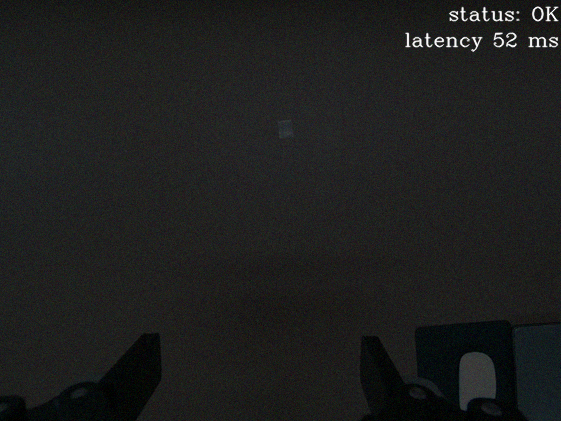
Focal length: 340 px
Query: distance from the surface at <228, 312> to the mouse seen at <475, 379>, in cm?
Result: roughly 44.1 cm
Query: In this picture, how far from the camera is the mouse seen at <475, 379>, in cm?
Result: roughly 57.7 cm
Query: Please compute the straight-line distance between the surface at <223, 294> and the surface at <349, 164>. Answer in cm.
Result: roughly 31.5 cm
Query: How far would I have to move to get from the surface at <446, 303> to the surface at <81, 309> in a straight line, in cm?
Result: roughly 65.5 cm
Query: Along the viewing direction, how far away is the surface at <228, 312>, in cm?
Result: roughly 60.5 cm
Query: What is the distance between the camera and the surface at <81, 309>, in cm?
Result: roughly 61.9 cm
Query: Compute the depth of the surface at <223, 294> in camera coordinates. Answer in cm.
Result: roughly 60.2 cm
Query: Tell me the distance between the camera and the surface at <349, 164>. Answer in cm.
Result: roughly 57.2 cm
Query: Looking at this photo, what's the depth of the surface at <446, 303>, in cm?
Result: roughly 58.2 cm
